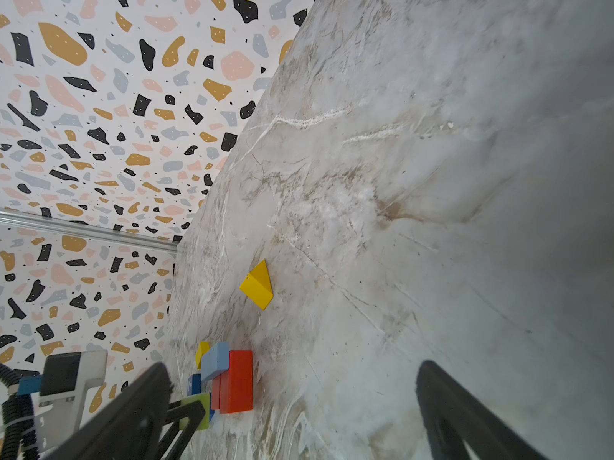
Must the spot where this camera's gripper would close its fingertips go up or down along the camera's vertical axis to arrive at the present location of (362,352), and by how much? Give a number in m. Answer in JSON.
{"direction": "down", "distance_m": 0.035}

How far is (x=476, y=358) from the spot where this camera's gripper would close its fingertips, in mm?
102

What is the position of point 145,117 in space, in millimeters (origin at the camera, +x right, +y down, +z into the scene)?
(-360, -235, 554)

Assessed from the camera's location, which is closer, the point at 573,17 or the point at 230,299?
the point at 573,17

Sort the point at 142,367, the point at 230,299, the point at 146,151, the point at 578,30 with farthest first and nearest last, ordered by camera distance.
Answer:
the point at 142,367 → the point at 146,151 → the point at 230,299 → the point at 578,30

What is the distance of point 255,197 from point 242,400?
0.873 ft

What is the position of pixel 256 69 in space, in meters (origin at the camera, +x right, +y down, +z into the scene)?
(-0.101, -0.297, 0.502)

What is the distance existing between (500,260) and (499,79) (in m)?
0.100

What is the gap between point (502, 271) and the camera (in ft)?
0.446

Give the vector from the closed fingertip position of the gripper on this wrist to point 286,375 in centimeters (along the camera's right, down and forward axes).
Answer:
(-1.6, 8.8, 16.5)

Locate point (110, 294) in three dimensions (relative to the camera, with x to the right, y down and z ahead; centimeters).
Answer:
(-63.5, 19.4, 80.1)

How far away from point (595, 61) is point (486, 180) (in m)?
0.061

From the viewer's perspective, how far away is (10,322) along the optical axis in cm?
64.9

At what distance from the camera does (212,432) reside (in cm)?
36.9

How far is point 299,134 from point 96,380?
333 millimetres

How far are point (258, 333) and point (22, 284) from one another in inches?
32.69

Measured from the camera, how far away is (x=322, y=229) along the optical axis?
26.2 centimetres

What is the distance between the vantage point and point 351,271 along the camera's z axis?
0.218m

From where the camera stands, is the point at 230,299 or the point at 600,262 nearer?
the point at 600,262

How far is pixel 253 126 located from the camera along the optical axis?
51.0 cm

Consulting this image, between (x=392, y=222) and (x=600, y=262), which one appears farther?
(x=392, y=222)

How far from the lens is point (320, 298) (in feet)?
0.792

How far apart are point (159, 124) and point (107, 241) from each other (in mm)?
519

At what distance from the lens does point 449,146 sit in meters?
0.172

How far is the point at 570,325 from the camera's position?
114 mm

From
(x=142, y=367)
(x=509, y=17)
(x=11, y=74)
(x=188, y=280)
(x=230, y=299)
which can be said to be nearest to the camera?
(x=509, y=17)

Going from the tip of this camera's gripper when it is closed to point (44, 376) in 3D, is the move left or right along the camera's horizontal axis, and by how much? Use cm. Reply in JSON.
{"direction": "left", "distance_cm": 22.1}
